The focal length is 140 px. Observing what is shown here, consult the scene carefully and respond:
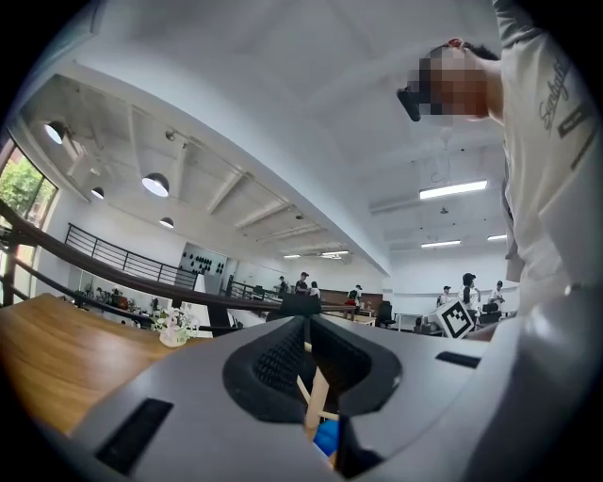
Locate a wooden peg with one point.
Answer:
(316,400)

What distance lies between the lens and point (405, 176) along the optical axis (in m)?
2.60

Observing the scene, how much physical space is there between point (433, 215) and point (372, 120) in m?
3.24

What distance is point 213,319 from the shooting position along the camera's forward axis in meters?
3.27

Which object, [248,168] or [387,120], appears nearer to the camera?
[248,168]

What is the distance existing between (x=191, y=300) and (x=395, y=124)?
11.173 ft

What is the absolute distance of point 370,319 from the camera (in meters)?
2.85

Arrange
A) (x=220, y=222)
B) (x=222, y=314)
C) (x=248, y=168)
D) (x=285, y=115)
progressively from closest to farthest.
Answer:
1. (x=248, y=168)
2. (x=285, y=115)
3. (x=222, y=314)
4. (x=220, y=222)

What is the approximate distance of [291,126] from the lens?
1.62m

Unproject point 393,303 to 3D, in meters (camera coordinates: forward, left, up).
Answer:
(4.778, -3.508, -2.392)

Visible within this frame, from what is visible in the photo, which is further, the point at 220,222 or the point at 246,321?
the point at 220,222

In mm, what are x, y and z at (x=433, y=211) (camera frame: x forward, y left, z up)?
(3117, -3655, 886)

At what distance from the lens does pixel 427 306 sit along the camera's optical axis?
3984mm

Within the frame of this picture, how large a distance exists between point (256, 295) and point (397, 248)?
5.80 m

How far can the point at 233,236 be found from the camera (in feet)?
22.03

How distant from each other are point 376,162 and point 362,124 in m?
0.86

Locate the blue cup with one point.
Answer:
[326,439]

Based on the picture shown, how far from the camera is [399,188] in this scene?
2.96 metres

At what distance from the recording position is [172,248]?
4630 millimetres
